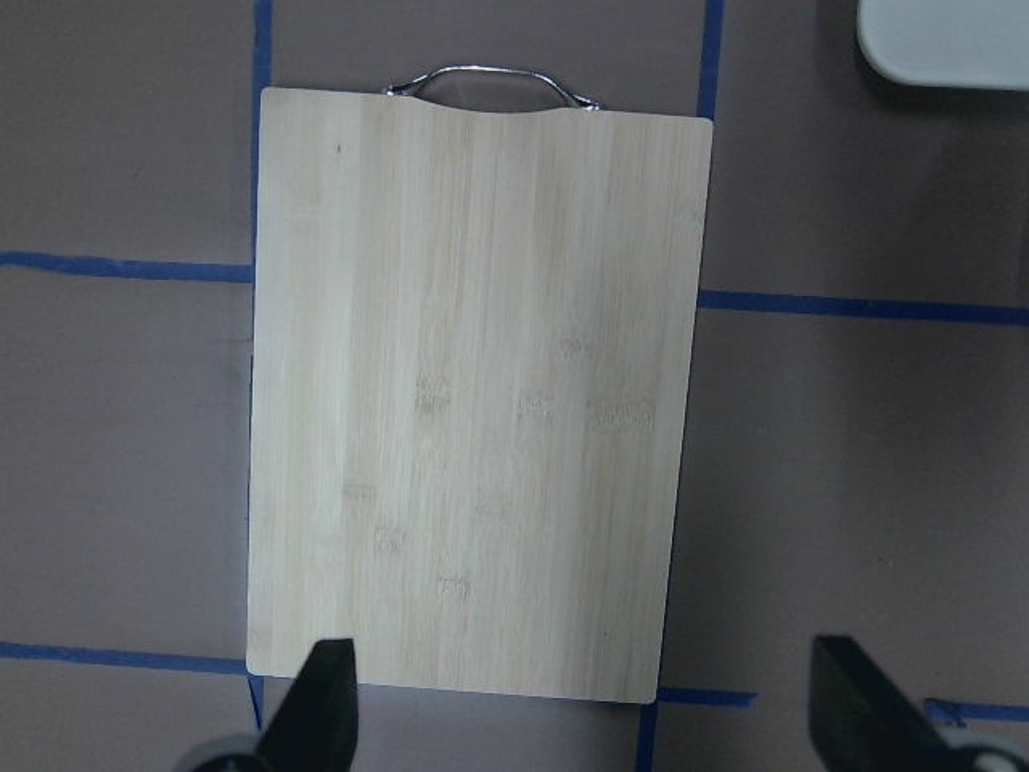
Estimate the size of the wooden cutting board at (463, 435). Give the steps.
Actual size: about 32.6 cm
Opposite edges: (445, 687), (486, 114)
Size in pixels = sqrt((486 - 445)^2 + (687 - 114)^2) = 574 px
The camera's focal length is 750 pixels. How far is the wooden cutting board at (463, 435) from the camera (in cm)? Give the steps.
Depth = focal length * actual size / size in pixels = 750 * 32.6 / 574 = 42.6 cm
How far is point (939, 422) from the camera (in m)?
0.421
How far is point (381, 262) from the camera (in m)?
0.409
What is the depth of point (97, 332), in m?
0.426
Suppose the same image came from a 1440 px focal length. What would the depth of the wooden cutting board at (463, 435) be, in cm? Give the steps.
Depth = focal length * actual size / size in pixels = 1440 * 32.6 / 574 = 81.8 cm
